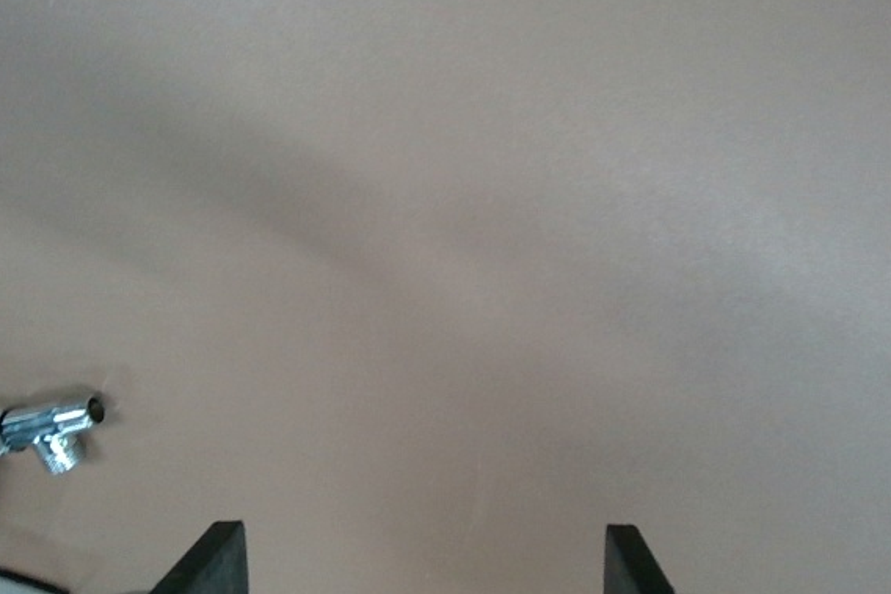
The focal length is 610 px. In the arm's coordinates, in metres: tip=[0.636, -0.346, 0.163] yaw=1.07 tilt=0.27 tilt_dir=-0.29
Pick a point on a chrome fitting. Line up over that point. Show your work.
Chrome fitting: at (47, 428)
Spot straight below the gripper: (424, 337)
Error right in the image ≈ -0.196 m
Error up in the image ≈ -0.036 m
Image right, in the arm's axes = (cos(yaw), sin(yaw)) = (cos(1.07), sin(1.07)) = (0.480, 0.877)
Image up, in the arm's axes = (-sin(yaw), cos(yaw)) = (-0.877, 0.480)
Move = error right × image right + error up × image up = -0.196 × (0.480, 0.877) + (-0.036) × (-0.877, 0.480) = (-0.063, -0.189) m
Goal = tip + move = (0.636, -0.346) + (-0.063, -0.189) = (0.573, -0.535) m
Length of the move = √((-0.063)² + (-0.189)²) = 0.199 m
Already lined up (within 0.02 m)? 0.199 ≥ 0.02, so no
